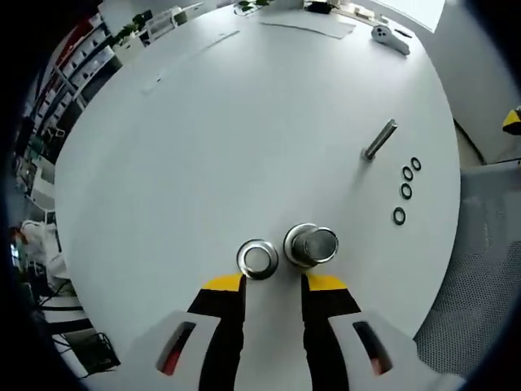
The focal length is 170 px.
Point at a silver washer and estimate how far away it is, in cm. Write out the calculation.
Location: (256, 243)
Edges: (237, 259), (278, 259)
Size in the image = 278 - 237 = 41 px
Real size ~ 3.7 cm
Distance = focal length * real size / size in the image = 170 * 3.7 / 41 = 15.3 cm
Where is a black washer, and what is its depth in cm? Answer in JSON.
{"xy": [399, 215], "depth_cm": 14.7}
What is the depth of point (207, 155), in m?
0.178
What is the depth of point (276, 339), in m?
0.123
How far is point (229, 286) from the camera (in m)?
0.085
